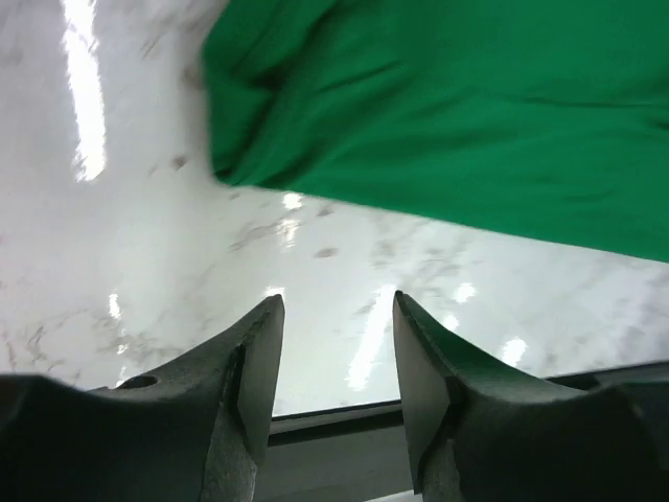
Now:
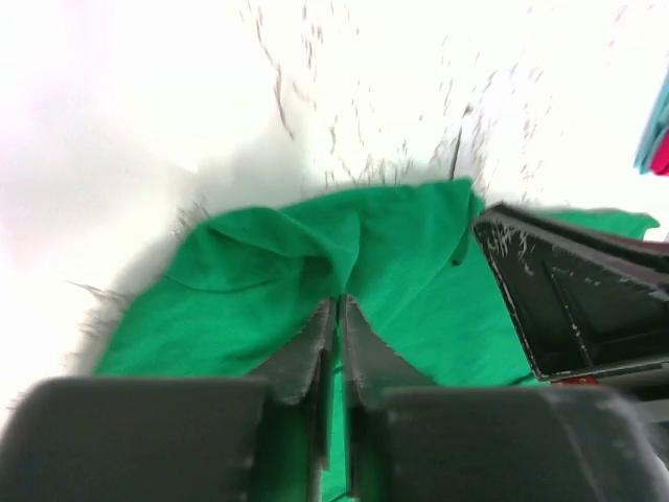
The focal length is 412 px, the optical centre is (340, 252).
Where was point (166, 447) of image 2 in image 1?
on the gripper
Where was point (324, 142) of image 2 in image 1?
out of view
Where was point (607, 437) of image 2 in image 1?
on the gripper
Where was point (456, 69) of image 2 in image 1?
out of view
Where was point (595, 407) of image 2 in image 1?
on the gripper
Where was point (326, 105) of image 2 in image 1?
out of view
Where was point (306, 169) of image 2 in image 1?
out of view
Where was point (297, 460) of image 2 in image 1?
on the gripper
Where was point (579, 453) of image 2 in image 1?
on the gripper
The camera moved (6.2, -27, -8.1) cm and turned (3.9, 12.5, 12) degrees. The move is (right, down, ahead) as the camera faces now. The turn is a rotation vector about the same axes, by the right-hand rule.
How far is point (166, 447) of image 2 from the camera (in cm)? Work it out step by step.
In image 1: it moves with the camera, so can't triangulate
Depth ~ 3.0 cm
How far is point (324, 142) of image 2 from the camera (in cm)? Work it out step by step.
In image 1: out of view, so can't triangulate
Depth ~ 18.6 cm
